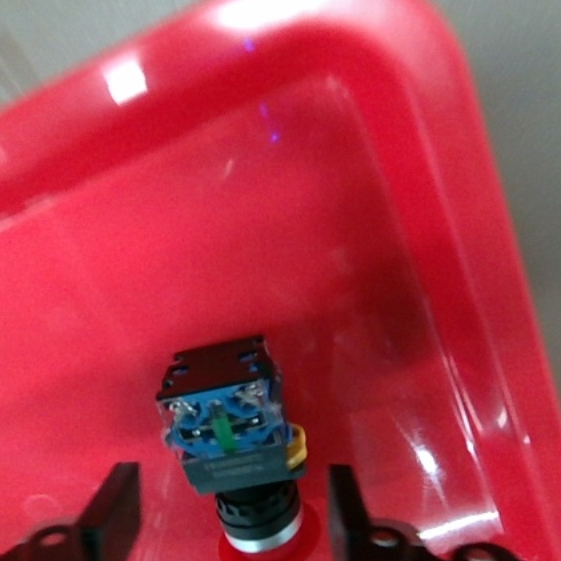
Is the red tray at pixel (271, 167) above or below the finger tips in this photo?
above
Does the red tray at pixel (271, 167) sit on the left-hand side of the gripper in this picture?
no
